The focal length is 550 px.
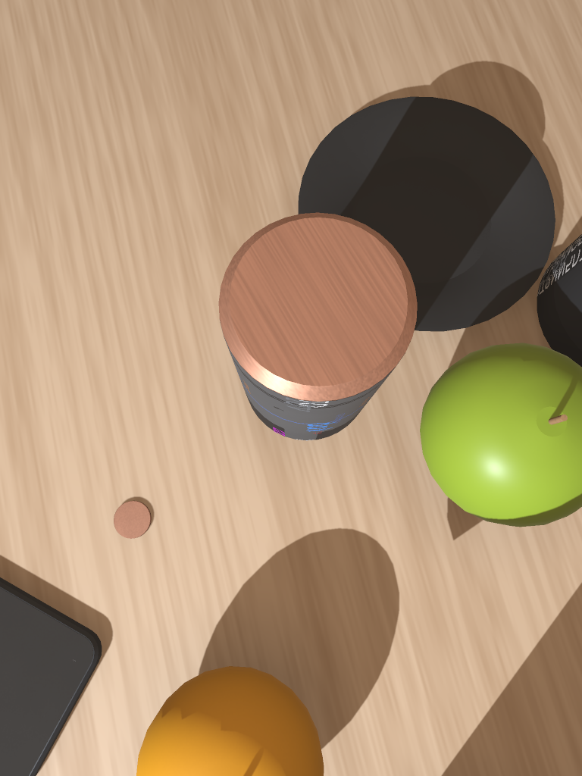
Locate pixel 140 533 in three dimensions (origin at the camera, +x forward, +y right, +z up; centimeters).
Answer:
(28.0, -7.6, -7.4)

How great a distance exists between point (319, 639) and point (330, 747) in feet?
0.16

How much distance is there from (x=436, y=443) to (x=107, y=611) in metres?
0.18

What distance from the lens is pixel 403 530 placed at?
283 millimetres

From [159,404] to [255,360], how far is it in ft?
0.45

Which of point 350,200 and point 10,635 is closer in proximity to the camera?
point 10,635

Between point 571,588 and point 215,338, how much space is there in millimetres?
224

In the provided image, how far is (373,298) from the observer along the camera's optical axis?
0.590ft

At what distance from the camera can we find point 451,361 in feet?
0.99

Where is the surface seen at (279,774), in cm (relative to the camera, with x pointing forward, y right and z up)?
(20.2, -0.4, -14.2)

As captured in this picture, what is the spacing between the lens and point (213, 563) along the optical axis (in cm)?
27.9

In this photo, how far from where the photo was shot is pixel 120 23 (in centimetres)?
34.5

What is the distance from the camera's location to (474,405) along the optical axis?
22.7 centimetres

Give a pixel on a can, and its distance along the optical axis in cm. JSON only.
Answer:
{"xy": [315, 320], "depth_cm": 17.8}

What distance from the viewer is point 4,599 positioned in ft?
0.88

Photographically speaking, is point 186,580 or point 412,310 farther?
point 186,580

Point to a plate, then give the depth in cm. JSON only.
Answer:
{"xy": [440, 202], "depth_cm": 31.7}

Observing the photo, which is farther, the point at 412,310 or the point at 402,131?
the point at 402,131

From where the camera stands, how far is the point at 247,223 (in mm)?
318
